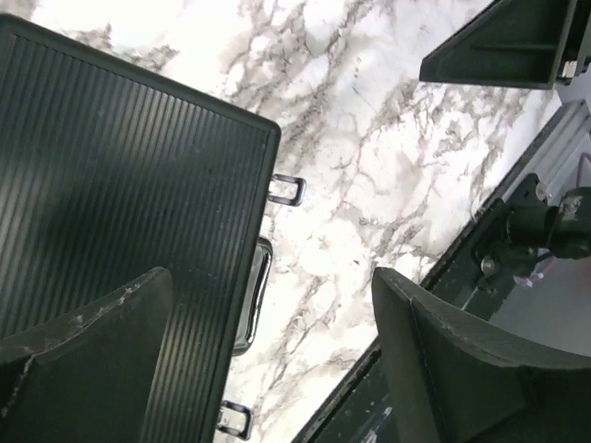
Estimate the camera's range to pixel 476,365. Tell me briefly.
6.8 centimetres or so.
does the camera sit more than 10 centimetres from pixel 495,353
no
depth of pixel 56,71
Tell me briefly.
That's 25.0 centimetres.
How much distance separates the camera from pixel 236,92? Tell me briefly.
Pixel 236,92 sits about 38.1 centimetres away.
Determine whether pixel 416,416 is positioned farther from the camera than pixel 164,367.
no
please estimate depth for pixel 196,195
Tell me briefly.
Approximately 29.7 centimetres.
